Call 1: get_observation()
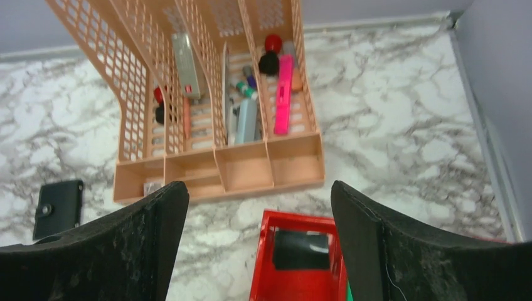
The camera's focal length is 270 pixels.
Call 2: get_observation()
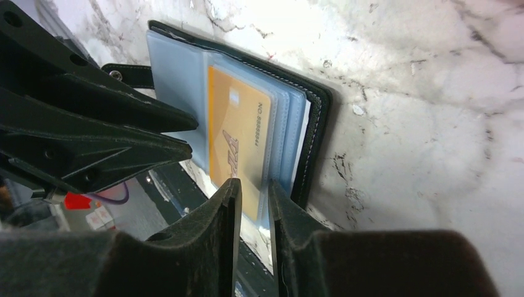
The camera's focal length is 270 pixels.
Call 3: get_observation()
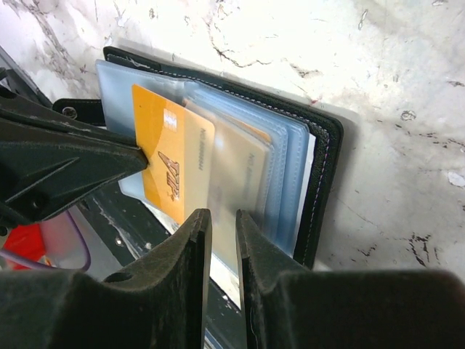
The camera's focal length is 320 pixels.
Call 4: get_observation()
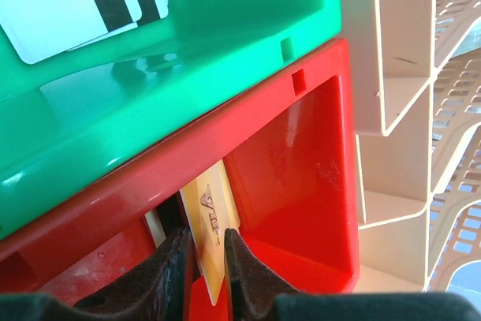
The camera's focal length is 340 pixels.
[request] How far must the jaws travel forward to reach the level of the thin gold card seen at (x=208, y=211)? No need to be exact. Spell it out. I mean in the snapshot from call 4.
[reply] one centimetre
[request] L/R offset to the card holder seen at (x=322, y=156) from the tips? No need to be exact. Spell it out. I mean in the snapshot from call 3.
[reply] right: four centimetres
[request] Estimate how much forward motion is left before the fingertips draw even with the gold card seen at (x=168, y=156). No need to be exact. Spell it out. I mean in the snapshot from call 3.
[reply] four centimetres
